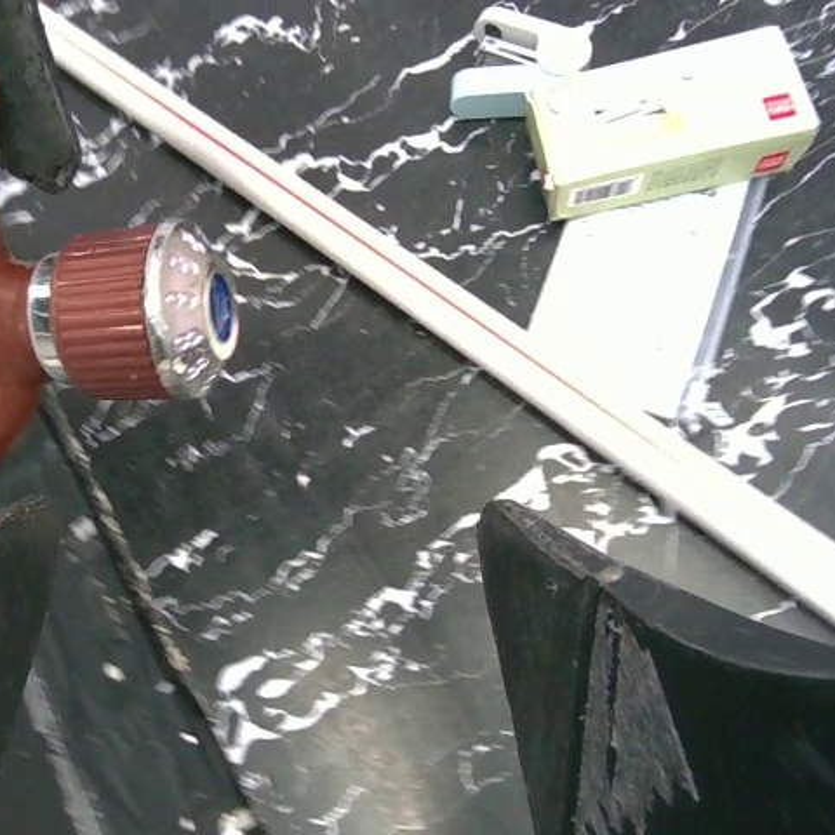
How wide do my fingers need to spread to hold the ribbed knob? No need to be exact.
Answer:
0.04 m
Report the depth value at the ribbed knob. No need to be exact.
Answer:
0.15 m
